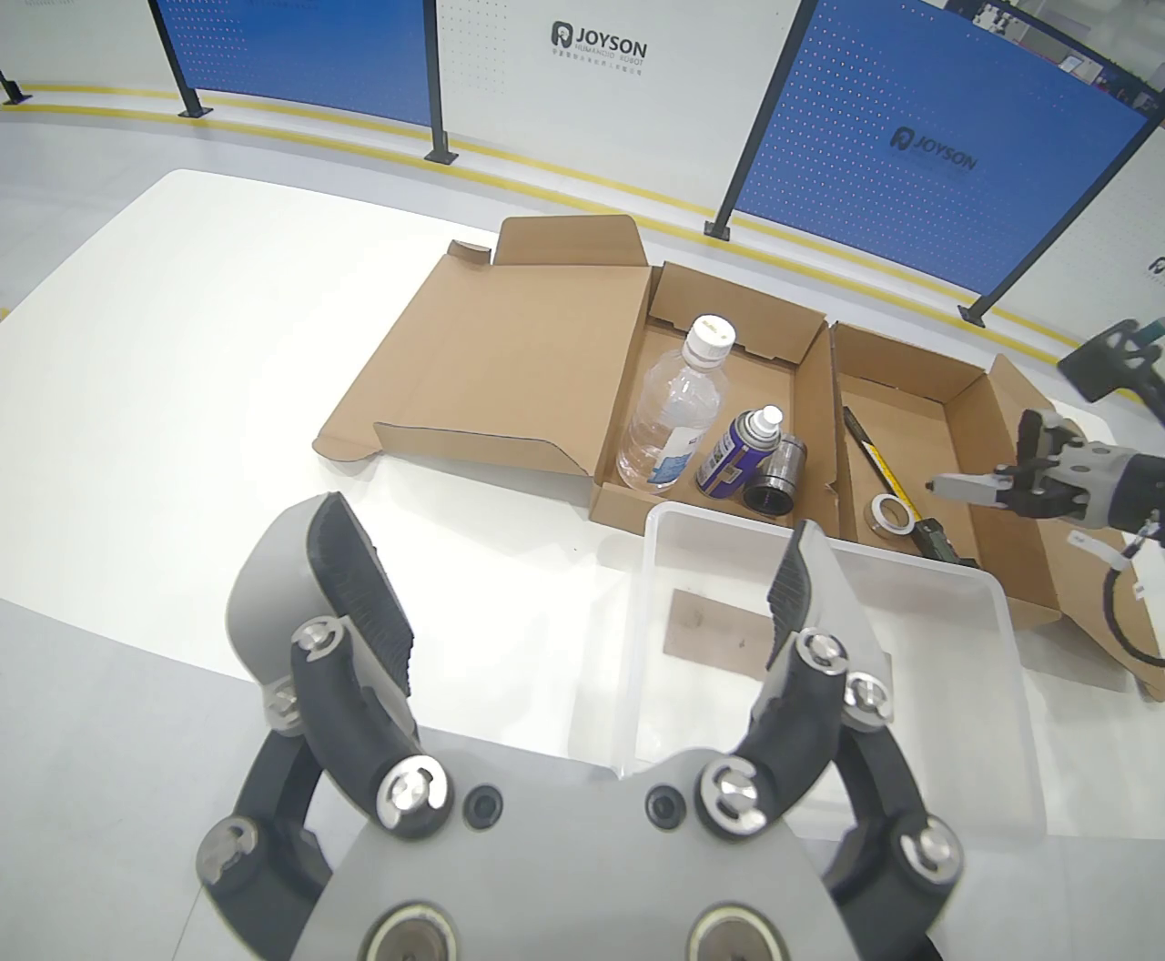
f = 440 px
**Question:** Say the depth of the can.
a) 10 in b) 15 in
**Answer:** b)

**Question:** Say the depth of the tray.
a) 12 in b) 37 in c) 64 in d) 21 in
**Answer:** a)

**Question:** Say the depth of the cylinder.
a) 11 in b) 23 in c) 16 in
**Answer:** c)

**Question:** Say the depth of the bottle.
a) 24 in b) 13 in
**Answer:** b)

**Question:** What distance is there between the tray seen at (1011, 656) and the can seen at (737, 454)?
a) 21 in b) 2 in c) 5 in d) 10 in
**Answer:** d)

